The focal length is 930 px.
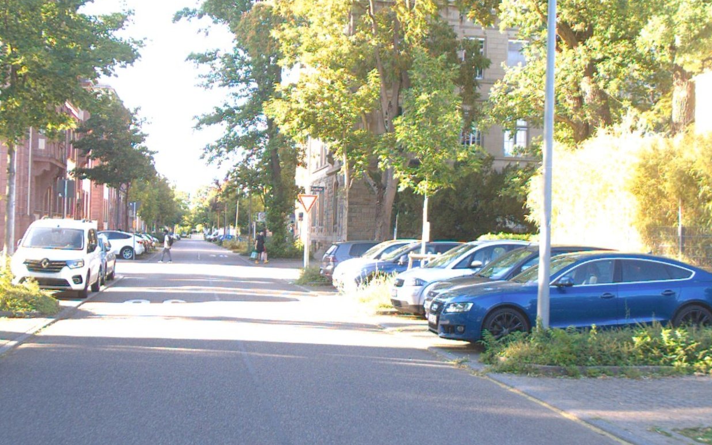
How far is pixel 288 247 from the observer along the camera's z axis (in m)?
60.6

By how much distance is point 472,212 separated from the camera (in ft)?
188

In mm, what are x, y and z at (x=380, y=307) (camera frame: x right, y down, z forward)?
(534, 1759, 20382)

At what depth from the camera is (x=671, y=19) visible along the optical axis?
2687 cm

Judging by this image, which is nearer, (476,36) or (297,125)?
(297,125)

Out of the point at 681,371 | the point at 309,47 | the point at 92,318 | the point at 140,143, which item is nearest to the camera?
the point at 681,371

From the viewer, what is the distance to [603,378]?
10973 millimetres

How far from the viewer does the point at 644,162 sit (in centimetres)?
2138

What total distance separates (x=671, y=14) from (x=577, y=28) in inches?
279

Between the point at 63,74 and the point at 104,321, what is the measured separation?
4.36m

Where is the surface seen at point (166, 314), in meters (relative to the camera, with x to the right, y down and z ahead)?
(-3.72, 1.72, 18.09)

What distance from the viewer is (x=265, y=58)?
5110cm

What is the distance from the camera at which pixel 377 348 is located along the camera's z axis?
13830mm

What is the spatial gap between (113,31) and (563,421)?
1480 centimetres

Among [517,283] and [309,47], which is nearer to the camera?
[517,283]

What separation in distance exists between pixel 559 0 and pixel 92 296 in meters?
14.7

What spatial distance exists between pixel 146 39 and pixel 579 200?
13.1 m

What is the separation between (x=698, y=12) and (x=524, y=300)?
16579 millimetres

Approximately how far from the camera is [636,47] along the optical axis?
32.5 meters

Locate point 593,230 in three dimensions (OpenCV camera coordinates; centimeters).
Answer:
(624, 19, 2503)

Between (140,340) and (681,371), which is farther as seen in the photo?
(140,340)

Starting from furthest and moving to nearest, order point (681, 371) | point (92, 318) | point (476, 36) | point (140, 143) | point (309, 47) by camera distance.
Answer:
point (476, 36)
point (140, 143)
point (309, 47)
point (92, 318)
point (681, 371)

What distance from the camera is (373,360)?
12209mm
